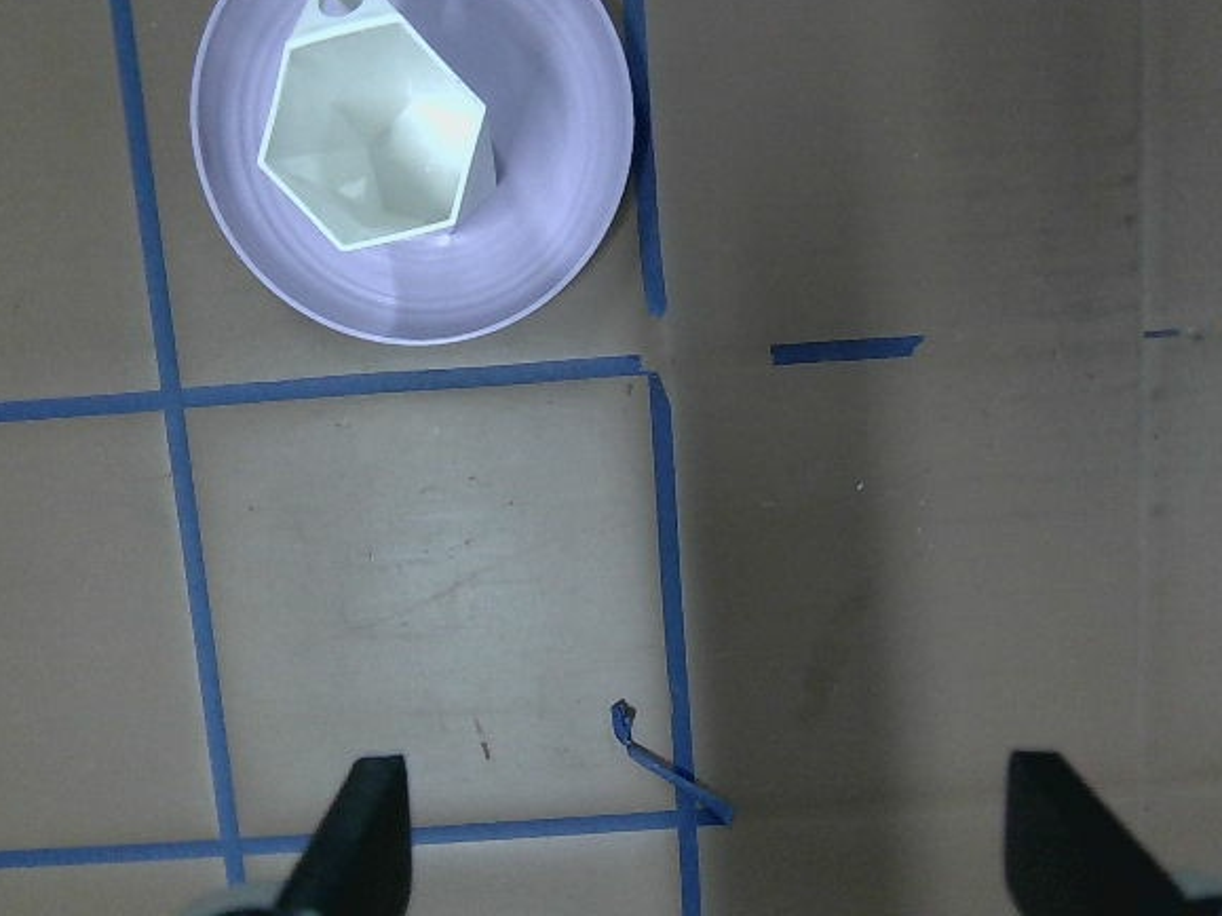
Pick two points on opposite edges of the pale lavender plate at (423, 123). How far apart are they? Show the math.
Real size ≈ 19.8 cm
Endpoints: (193, 123), (632, 123)
Size in the image = 632 - 193 = 439 px
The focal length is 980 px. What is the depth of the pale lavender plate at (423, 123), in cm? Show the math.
Distance = focal length × real size / size in the image = 980 × 19.8 / 439 = 44.2 cm
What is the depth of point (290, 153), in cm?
38.0
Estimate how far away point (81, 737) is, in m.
0.507
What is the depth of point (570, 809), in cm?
51.2
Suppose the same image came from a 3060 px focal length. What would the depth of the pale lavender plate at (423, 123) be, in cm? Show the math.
Distance = focal length × real size / size in the image = 3060 × 19.8 / 439 = 138.0 cm
